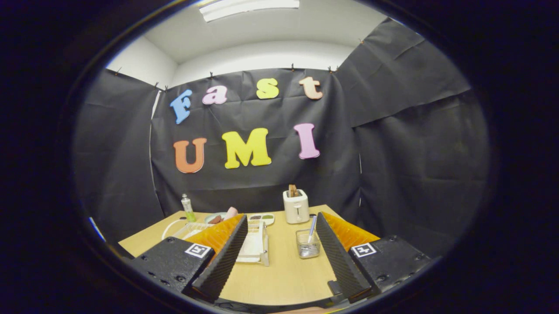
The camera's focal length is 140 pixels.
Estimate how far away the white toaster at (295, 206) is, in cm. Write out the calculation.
Actual size ≈ 11.9 cm
Endpoints: (284, 207), (308, 205)
Size in the image = sqrt((308 - 284)^2 + (207 - 205)^2) = 24 px
Depth = focal length * actual size / size in the image = 140 * 11.9 / 24 = 69.4 cm
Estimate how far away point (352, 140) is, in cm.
104.4
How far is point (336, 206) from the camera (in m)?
1.03
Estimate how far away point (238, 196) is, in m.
0.96
